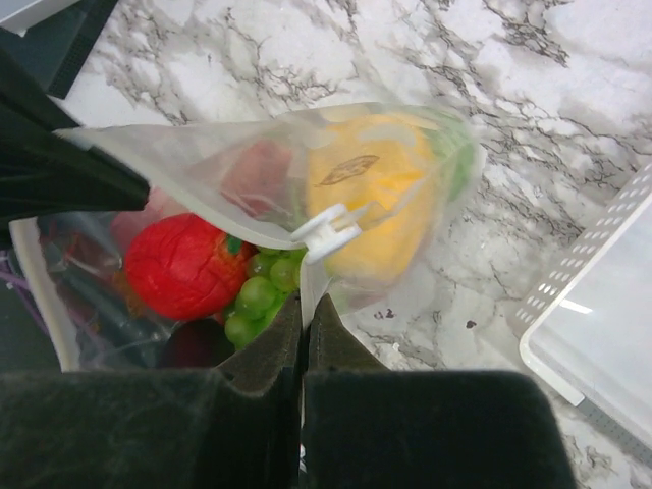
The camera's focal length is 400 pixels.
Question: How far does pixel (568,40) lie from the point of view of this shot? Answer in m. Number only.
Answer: 0.362

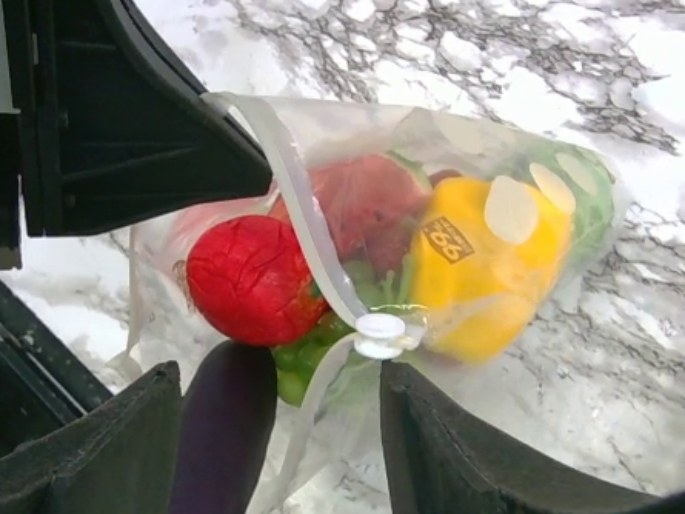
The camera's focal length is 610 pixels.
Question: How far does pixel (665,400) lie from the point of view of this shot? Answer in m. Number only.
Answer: 0.372

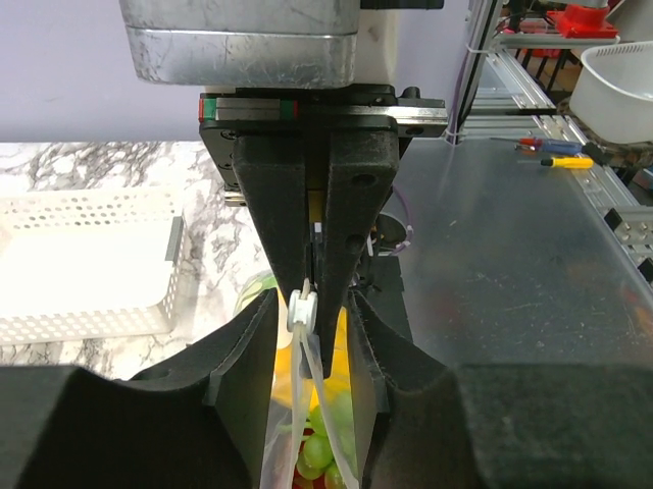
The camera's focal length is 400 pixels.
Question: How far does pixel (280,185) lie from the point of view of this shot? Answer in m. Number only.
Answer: 0.125

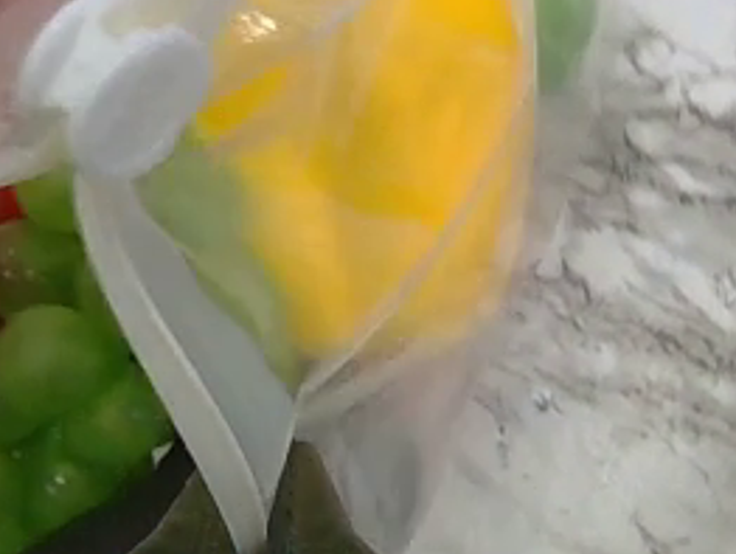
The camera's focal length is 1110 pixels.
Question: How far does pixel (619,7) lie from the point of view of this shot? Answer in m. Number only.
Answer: 0.362

